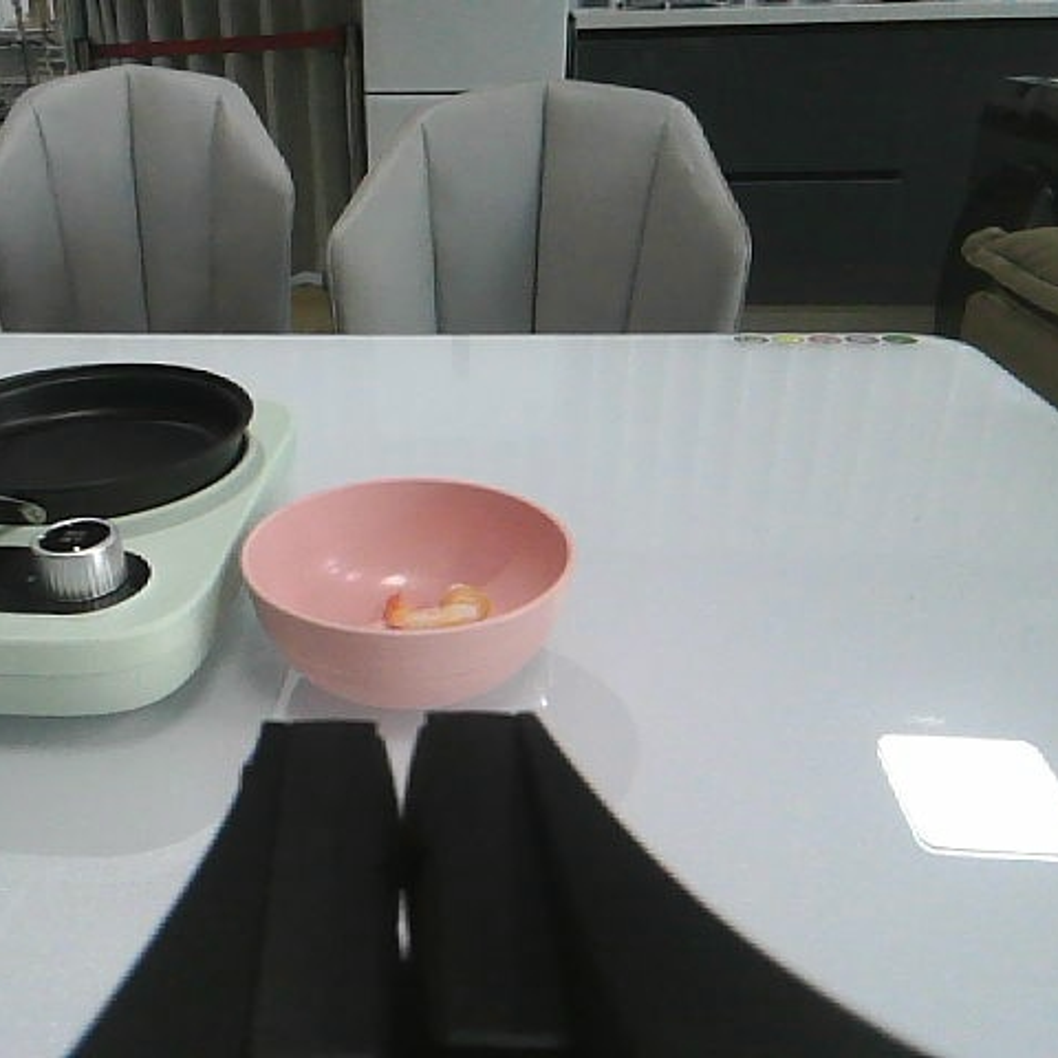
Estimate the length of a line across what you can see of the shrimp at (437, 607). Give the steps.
Actual size ≈ 4.6 cm
Endpoints: (384, 616), (490, 600)
Apparent size = √((490 - 384)² + (616 - 600)²) = 107 px
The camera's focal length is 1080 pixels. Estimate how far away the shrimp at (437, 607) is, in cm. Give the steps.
Distance from the camera = focal length × actual size / apparent size = 1080 × 4.6 / 107 = 46.4 cm
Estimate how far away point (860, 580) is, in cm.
51.6
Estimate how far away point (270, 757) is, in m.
0.10
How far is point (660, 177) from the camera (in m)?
1.23
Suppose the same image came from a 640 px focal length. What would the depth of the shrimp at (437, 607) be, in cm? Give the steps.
Distance from the camera = focal length × actual size / apparent size = 640 × 4.6 / 107 = 27.5 cm
